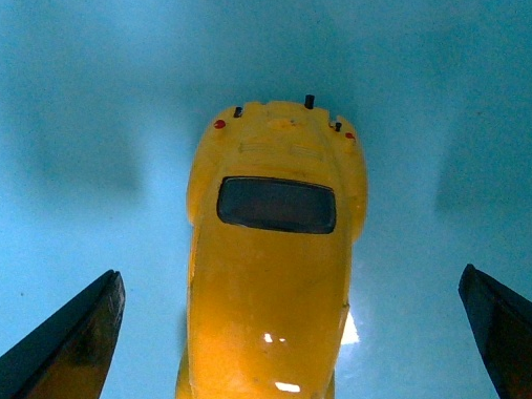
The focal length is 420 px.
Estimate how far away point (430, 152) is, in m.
0.120
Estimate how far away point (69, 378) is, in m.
0.076
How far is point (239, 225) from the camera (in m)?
0.084
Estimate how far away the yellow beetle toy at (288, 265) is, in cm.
8.9
